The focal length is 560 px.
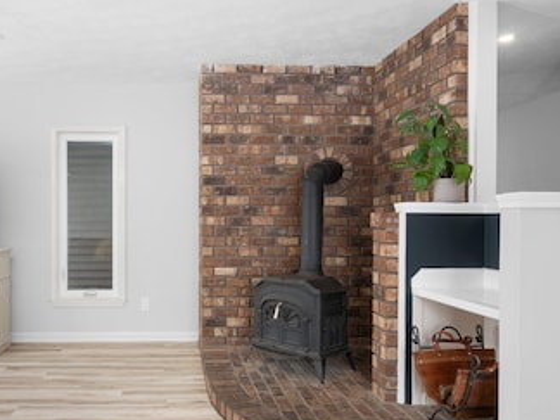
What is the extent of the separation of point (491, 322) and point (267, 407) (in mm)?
1279

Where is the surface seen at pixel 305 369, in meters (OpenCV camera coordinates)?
(0.15, 1.04, 3.65)

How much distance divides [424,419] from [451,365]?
1.08 feet

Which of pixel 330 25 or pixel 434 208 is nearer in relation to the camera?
pixel 434 208

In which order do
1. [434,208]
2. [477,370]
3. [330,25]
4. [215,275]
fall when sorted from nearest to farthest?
[477,370]
[434,208]
[330,25]
[215,275]

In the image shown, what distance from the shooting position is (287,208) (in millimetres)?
4496

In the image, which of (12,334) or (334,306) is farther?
(12,334)

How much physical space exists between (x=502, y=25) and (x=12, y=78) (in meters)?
3.78

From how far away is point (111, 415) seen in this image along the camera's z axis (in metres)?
2.96

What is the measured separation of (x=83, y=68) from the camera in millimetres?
4366

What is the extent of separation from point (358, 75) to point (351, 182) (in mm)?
856

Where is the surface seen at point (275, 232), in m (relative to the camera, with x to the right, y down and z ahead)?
(-0.05, 0.18, 4.48)

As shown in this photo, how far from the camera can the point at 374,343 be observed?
3.33 m

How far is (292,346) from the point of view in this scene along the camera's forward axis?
141 inches

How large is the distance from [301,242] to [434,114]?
1.28m

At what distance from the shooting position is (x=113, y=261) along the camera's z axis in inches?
189

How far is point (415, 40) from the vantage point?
387 cm

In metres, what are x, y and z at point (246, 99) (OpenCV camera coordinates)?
(-0.28, -0.88, 4.45)

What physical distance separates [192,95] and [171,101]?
0.62 ft

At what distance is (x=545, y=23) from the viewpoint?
12.3 feet

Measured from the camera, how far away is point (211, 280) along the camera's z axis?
14.4ft

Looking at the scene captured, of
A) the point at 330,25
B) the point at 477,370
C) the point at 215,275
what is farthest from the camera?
the point at 215,275
